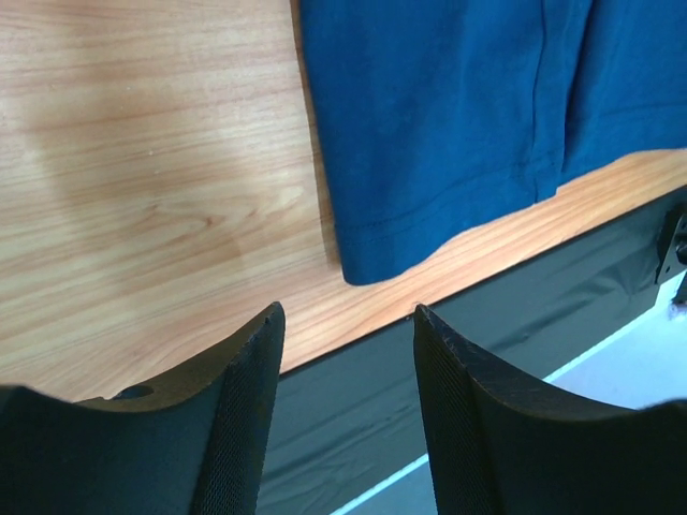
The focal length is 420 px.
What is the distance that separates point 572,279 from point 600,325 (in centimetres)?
8.0

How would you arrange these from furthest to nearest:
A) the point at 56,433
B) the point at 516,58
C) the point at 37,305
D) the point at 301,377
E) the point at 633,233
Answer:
the point at 633,233
the point at 301,377
the point at 516,58
the point at 37,305
the point at 56,433

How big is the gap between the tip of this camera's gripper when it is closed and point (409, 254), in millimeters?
42

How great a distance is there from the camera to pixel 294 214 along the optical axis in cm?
15.7

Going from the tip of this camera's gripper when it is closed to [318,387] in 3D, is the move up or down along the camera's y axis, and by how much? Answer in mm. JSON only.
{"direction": "down", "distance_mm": 40}

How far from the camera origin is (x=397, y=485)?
280mm

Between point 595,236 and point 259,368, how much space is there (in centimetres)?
24.9

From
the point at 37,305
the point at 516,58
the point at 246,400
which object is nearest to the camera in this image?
the point at 246,400

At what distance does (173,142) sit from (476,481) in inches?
4.68

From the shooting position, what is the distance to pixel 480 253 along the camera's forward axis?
0.731 ft

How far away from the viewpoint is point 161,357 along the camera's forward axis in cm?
15.4

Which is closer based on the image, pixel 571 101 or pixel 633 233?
pixel 571 101

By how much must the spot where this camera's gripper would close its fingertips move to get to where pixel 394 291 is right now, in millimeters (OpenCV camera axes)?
(22, -6, 53)

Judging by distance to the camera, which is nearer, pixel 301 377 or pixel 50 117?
pixel 50 117

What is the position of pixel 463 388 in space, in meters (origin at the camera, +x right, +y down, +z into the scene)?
(0.023, 0.026, 0.084)

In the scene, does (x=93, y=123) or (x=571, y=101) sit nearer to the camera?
(x=93, y=123)

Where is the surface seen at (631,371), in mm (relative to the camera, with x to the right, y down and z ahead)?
(281, 111, 413)

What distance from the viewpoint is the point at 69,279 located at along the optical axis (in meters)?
0.13

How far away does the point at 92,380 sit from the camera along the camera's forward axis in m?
0.14

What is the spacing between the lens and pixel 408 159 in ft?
0.52

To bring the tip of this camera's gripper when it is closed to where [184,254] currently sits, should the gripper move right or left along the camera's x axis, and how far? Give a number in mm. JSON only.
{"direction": "left", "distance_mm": 56}

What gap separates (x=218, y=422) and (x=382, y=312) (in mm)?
134

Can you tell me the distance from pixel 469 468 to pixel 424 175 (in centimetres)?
11.2

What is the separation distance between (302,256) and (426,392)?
73mm

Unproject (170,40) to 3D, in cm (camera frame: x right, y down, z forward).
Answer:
(-5.0, -6.1, 11.4)

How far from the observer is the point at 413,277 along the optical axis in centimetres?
20.5

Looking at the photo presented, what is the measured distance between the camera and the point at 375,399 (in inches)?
8.83
